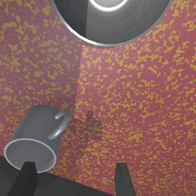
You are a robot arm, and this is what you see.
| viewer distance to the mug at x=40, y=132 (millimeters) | 223 |
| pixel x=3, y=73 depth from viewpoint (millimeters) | 249 |
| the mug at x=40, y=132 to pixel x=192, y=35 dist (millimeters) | 257 |
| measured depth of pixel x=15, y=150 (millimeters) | 248 |
